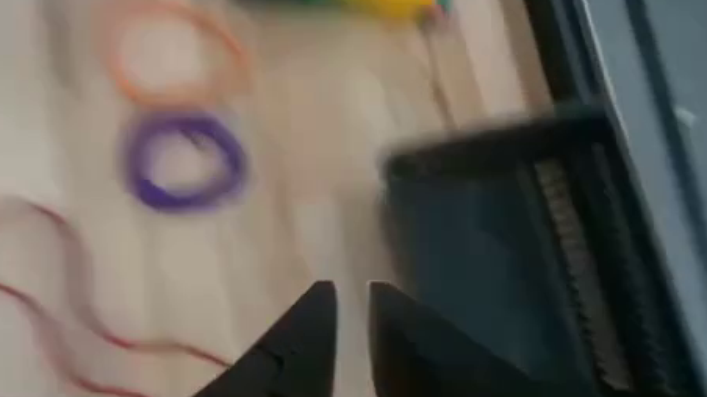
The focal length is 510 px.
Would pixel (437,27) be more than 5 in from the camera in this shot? yes
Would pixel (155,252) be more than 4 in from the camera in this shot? yes
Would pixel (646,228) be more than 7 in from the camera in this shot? yes
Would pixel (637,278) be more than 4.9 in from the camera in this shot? yes
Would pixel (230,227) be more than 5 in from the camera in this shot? yes
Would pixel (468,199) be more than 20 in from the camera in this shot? no
